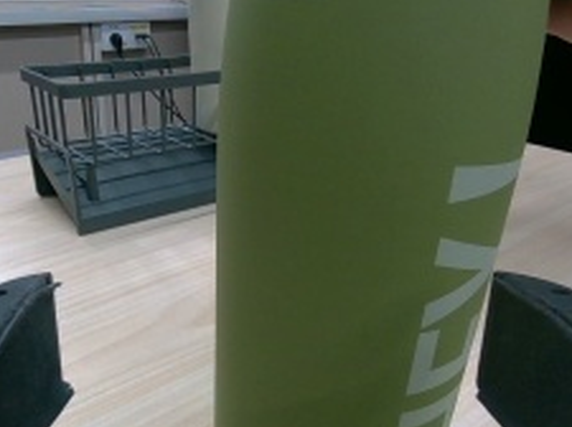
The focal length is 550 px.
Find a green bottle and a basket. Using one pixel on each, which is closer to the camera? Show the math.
Green bottle: at (382, 54), depth: about 9.4 cm
Basket: at (120, 148), depth: about 46.1 cm
Comparison: 9.4 < 46.1
Closer to the camera: green bottle
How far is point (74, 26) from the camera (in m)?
1.63
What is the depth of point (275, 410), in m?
0.13
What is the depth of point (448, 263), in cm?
11.1
